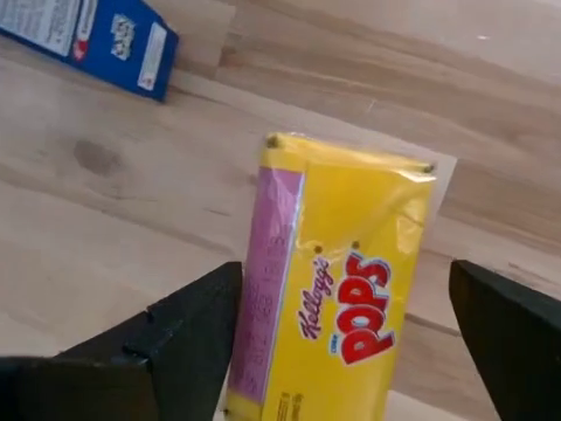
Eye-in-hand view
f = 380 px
* **the blue cereal box near (109,36) distance from lens:** 16.6cm.
* **gripper centering move for the blue cereal box near (109,36):** 10.1cm to the left, 6.9cm up.
